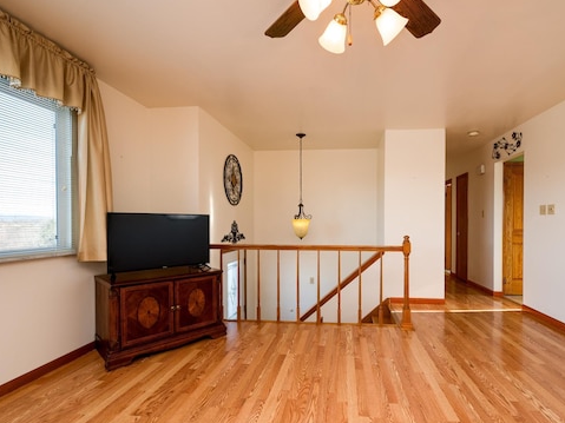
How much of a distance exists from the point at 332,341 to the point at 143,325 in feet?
5.34

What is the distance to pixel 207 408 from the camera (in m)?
1.73

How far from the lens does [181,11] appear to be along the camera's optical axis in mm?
1861

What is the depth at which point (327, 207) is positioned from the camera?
525 centimetres

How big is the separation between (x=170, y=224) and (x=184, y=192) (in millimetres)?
778

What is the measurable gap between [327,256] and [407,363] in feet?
10.1

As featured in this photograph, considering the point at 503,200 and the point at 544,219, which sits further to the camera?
the point at 503,200

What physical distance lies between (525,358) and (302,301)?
3.62 m

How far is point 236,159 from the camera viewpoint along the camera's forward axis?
457 cm

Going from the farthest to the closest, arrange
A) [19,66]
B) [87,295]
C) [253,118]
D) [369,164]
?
[369,164] → [253,118] → [87,295] → [19,66]

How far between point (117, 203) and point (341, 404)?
275 centimetres

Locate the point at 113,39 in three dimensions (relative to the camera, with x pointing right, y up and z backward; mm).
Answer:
(-1156, 1199, -2222)

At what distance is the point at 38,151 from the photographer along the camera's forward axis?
2.36 metres

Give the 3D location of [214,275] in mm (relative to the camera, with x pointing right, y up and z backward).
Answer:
(-637, -627, -2832)

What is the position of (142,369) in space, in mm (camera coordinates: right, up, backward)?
(-1053, -1220, -2270)

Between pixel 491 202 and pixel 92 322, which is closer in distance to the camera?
pixel 92 322

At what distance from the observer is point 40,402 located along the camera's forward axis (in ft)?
6.30

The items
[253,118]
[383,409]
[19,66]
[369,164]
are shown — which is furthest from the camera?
[369,164]

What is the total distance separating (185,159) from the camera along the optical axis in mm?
3430

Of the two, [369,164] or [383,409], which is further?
[369,164]

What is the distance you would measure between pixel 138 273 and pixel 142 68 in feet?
6.07

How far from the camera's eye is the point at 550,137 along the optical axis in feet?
9.61

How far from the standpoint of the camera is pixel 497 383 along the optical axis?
5.78ft
